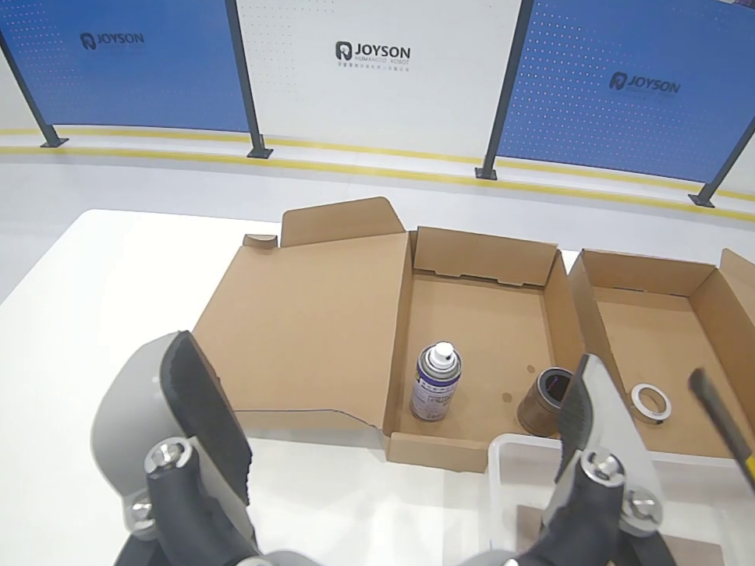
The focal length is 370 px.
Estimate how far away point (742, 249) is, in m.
2.043
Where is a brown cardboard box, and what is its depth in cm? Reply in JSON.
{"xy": [315, 327], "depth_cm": 44.9}
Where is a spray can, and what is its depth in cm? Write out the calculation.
Location: (440, 367)
Opposite edges: (415, 377), (456, 384)
Size in the image = √((456 − 415)² + (384 − 377)²) = 42 px
Physical size ≈ 4.1 cm
Depth = focal length × physical size ÷ size in the image = 370 × 4.1 ÷ 42 = 36.1 cm
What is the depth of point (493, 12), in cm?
178.0
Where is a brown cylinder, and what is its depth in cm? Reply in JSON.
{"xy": [537, 413], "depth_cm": 39.6}
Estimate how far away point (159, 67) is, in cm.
206.7
